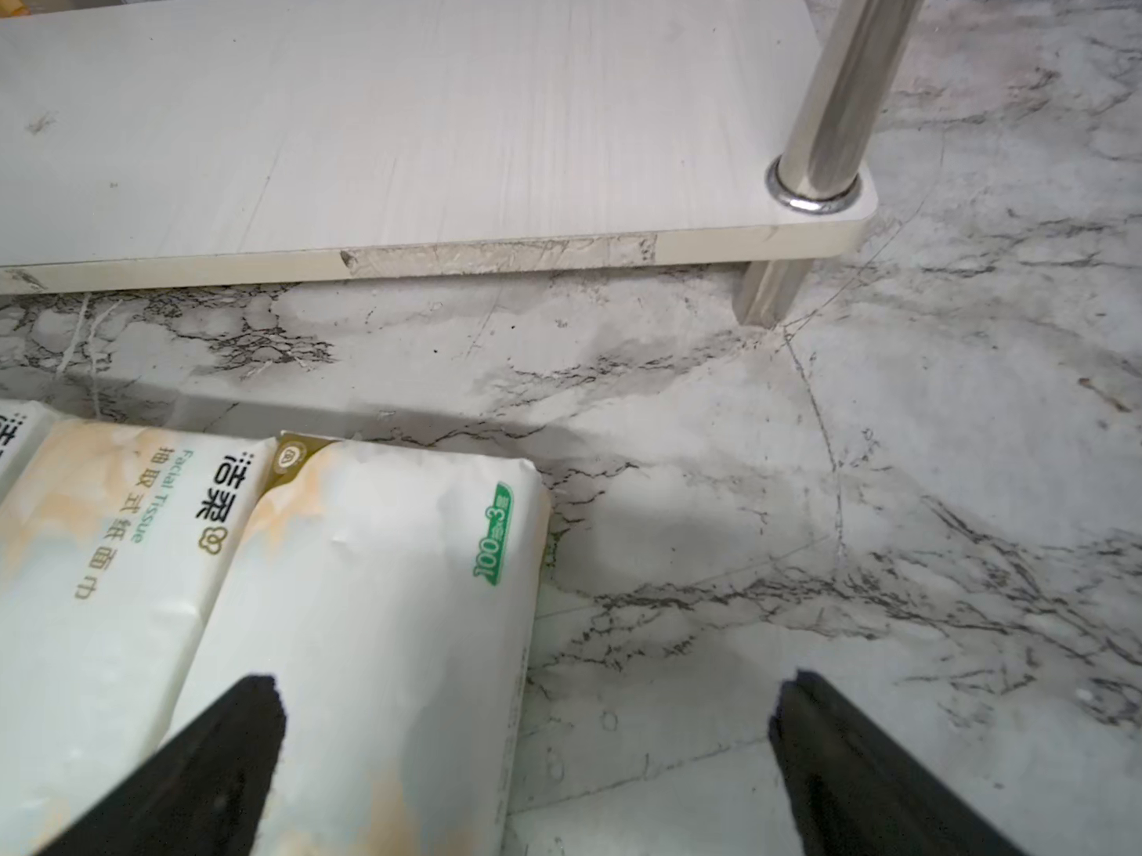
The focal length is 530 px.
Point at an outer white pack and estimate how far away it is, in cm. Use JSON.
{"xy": [377, 598], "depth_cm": 14.5}
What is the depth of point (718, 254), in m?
0.194
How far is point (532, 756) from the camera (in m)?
0.174
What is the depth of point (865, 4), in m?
0.149
